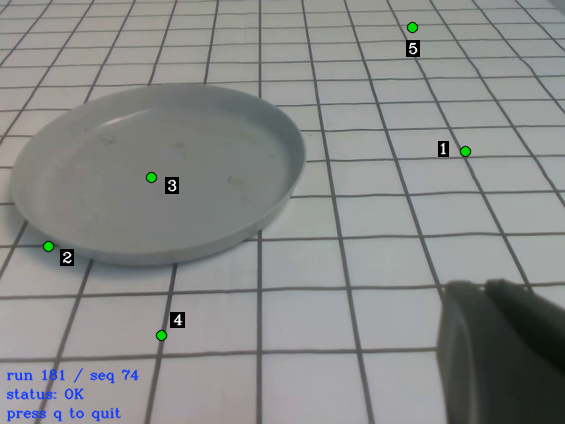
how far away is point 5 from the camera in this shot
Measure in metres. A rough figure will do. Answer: around 0.57 metres
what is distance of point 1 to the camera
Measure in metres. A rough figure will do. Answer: around 0.40 metres
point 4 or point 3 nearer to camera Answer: point 4
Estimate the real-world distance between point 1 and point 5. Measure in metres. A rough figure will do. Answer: around 0.23 metres
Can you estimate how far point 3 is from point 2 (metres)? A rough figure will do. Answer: around 0.08 metres
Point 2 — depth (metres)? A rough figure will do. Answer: around 0.33 metres
